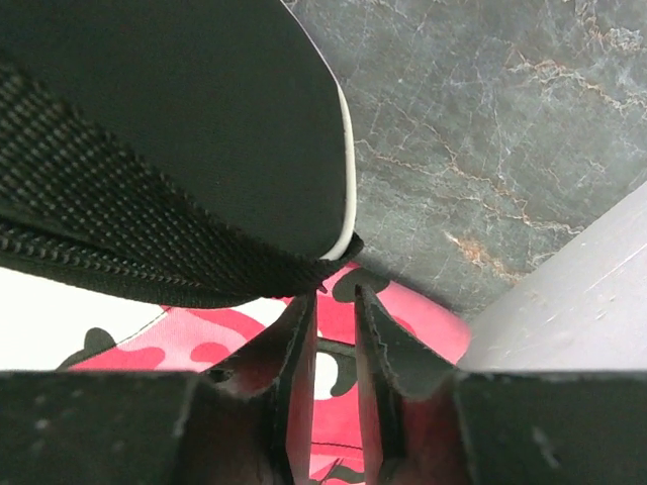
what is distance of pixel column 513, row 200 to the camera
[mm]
Somewhere near 219 mm.
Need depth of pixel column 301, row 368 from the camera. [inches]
3.2 in.
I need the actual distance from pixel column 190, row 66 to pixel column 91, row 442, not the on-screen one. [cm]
About 9.7 cm, straight-line.
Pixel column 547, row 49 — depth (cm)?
I'd estimate 17.9 cm.
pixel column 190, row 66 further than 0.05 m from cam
yep
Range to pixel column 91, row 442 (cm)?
Around 3.2 cm.
